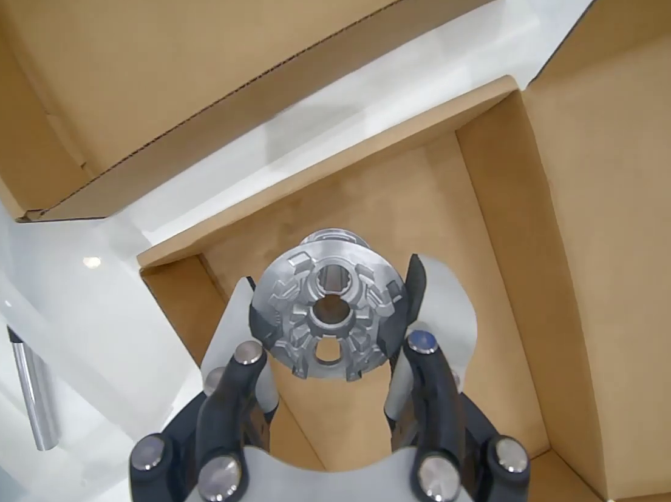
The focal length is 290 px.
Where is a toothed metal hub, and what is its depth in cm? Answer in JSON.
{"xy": [328, 286], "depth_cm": 10.7}
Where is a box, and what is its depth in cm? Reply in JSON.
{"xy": [579, 202], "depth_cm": 14.5}
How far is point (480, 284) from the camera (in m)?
0.232
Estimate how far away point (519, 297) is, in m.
0.217
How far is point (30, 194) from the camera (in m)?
0.139
